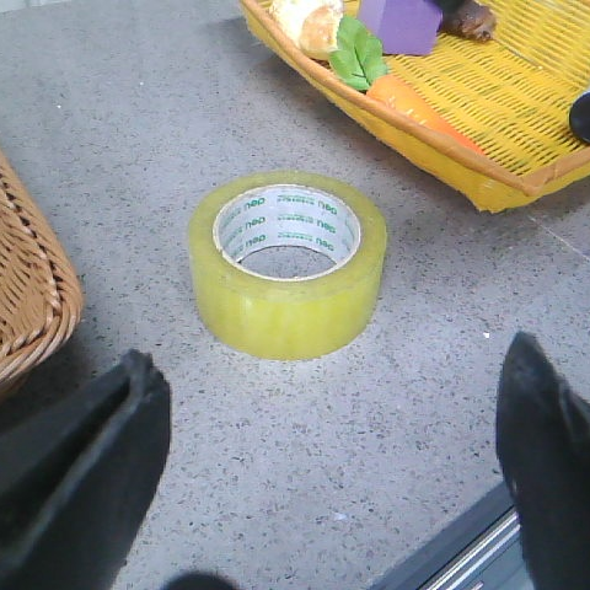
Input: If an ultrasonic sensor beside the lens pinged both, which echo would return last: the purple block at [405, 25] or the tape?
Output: The purple block.
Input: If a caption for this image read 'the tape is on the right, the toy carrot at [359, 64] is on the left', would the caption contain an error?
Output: Yes.
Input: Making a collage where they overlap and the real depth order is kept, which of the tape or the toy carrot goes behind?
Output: The toy carrot.
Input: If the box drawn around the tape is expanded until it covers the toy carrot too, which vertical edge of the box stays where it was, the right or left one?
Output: Left.
